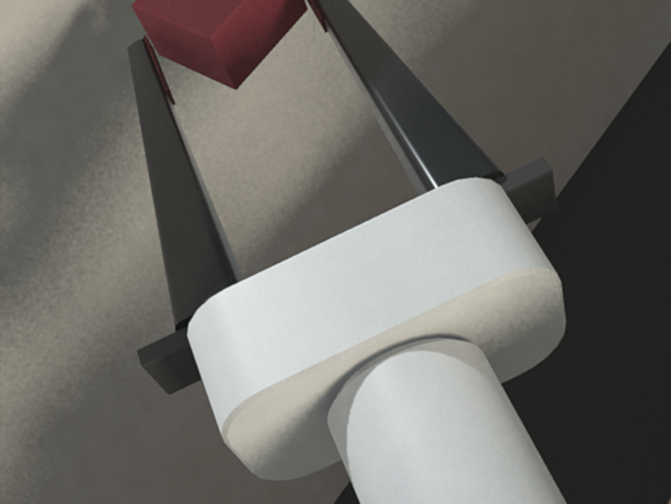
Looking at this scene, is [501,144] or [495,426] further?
[501,144]

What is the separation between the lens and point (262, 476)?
26.5 centimetres

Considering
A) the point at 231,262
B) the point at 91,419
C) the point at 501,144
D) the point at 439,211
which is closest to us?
the point at 439,211

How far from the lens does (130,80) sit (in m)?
0.43

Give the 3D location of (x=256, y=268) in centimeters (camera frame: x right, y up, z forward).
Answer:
(-5.2, -1.1, 65.6)

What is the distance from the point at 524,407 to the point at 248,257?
79.6 centimetres

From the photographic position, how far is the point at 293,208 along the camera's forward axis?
0.66 metres

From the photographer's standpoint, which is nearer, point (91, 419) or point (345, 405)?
point (345, 405)

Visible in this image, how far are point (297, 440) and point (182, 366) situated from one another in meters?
0.04

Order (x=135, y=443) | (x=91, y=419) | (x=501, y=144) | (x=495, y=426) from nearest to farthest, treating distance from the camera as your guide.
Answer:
(x=495, y=426)
(x=91, y=419)
(x=135, y=443)
(x=501, y=144)

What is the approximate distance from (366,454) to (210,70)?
16.3 centimetres

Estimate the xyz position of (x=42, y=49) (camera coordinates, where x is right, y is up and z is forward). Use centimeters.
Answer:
(-10.8, 7.5, 37.2)

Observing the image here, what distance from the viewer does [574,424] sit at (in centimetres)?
132.9

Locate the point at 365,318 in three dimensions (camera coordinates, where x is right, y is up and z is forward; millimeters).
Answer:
(7, -16, 237)

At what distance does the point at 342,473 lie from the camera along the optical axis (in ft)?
4.03

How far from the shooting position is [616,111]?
1.57 m

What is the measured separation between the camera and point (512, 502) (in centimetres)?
21.2

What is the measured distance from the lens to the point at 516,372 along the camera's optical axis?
273 mm

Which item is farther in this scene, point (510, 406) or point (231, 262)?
point (231, 262)

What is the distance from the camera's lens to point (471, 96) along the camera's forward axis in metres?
0.87

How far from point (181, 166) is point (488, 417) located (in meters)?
0.13

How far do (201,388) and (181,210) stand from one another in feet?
1.35

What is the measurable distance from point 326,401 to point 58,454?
1.145 ft
